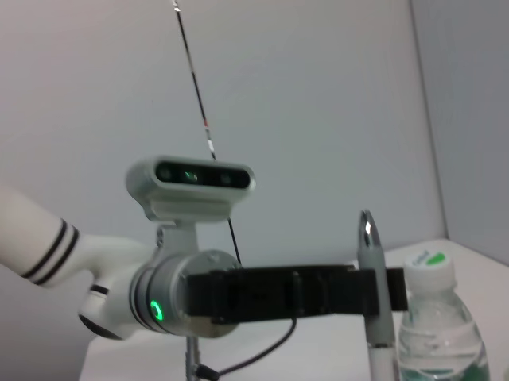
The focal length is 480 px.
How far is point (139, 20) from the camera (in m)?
0.704
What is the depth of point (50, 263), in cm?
40.1
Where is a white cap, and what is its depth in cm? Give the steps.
Location: (428, 269)
Edge pixels: (426, 251), (432, 292)
Apparent span = sqrt((432 - 426)^2 + (292 - 251)^2) = 41 px
Actual span ≈ 2.9 cm
Distance = focal length * actual span / apparent span = 480 * 2.9 / 41 = 34.0 cm
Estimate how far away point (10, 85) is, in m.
0.695
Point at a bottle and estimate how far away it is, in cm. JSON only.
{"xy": [441, 348], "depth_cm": 31.6}
